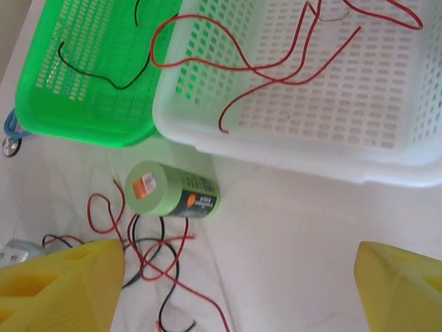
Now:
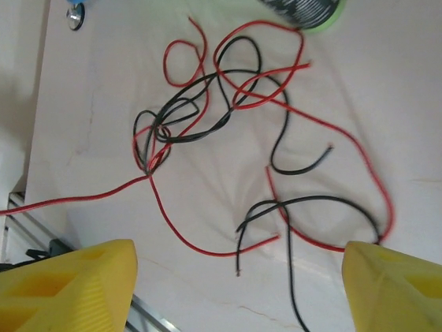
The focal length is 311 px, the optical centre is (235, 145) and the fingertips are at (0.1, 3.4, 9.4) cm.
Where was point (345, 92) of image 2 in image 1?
[215, 267]
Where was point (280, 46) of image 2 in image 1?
[176, 221]
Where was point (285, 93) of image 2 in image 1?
[177, 260]
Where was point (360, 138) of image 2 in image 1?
[224, 304]
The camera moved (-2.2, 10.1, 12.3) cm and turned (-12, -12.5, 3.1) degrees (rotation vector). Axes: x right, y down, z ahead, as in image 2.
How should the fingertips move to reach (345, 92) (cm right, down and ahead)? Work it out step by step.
Same point in image 1: (215, 267)
Lens distortion: small
With the camera's turn undone = (215, 267) rotated by (12, 12.5, -3.1) degrees = (287, 196)
Shift in y = 196 - 92 = 104 px
Pixels from centre = 196 - 145 = 51 px
Depth = (focal length × move down - pixels from centre × move ahead) / shift = (311 × 10.1 - 51 × 12.3) / 104 = (3141.1 - 627.3) / 104 = 2513.8 / 104 = 24.2 cm
Right of the camera = (x - centre x) × depth / focal length = (345 - 235) × 24.2 / 311 = 8.6 cm
Down from the camera = (y - centre y) × depth / focal length = (92 - 145) × 24.2 / 311 = -4.1 cm
From the fingertips = (right, down, depth) - fingertips = (8.6, -4.1, 24.2) - (0.1, 3.4, 9.4) = (8.5, -7.5, 14.8) cm
Between the fingers? no
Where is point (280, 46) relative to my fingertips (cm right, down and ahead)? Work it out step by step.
Same point in image 1: (176, 221)
Lens distortion: small
With the camera's turn undone = (176, 221) rotated by (12, 12.5, -3.1) degrees = (248, 155)
Shift in y = 155 - 46 = 109 px
Pixels from centre = 155 - 145 = 10 px
Depth = (focal length × move down - pixels from centre × move ahead) / shift = (311 × 10.1 - 10 × 12.3) / 109 = (3141.1 - 123) / 109 = 3018.1 / 109 = 27.7 cm
Right of the camera = (x - centre x) × depth / focal length = (280 - 235) × 27.7 / 311 = 4.0 cm
Down from the camera = (y - centre y) × depth / focal length = (46 - 145) × 27.7 / 311 = -8.8 cm
From the fingertips = (right, down, depth) - fingertips = (4.0, -8.8, 27.7) - (0.1, 3.4, 9.4) = (3.9, -12.2, 18.3) cm
Between the fingers? no
